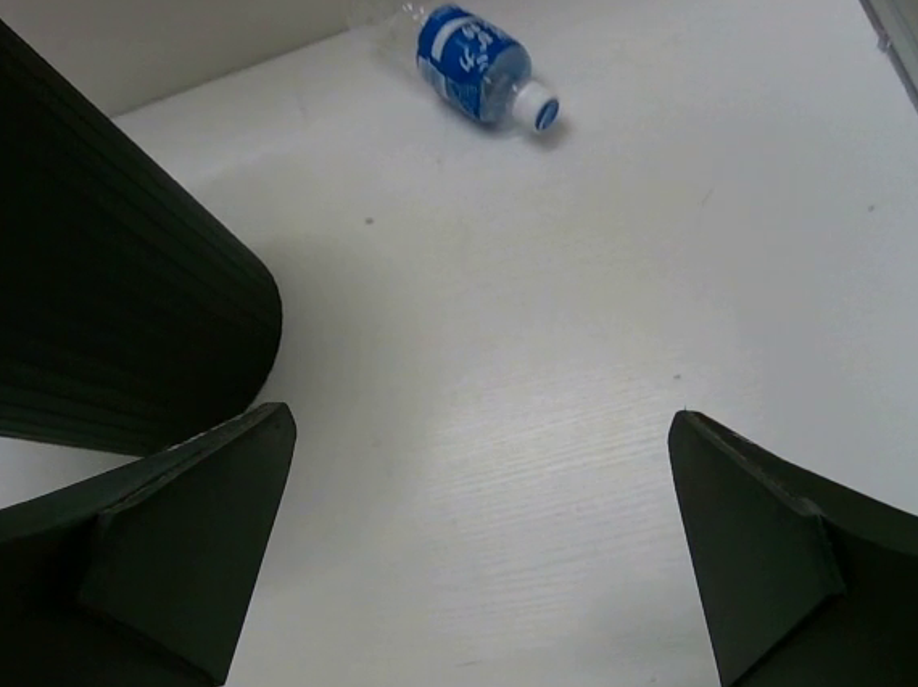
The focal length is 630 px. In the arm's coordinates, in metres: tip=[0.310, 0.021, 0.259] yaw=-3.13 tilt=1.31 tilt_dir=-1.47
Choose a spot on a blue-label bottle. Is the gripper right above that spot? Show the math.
Blue-label bottle: pixel (469, 65)
Where the gripper would land: (618, 546)
Offset right in the image ~ -0.078 m
Offset up in the image ~ 0.329 m
Image right, in the arm's axes = (cos(yaw), sin(yaw)) = (cos(-3.13), sin(-3.13)) = (-1.000, -0.012)
Image up, in the arm's axes = (-sin(yaw), cos(yaw)) = (0.012, -1.000)
Move = offset right * image right + offset up * image up = -0.078 * (-1.000, -0.012) + 0.329 * (0.012, -1.000) = (0.082, -0.328) m
Goal = tip + move = (0.310, 0.021) + (0.082, -0.328) = (0.392, -0.307) m
Distance to move = sqrt(0.082**2 + (-0.328)**2) = 0.338 m
Lined up (within 0.02 m)? 0.338 >= 0.02, so no
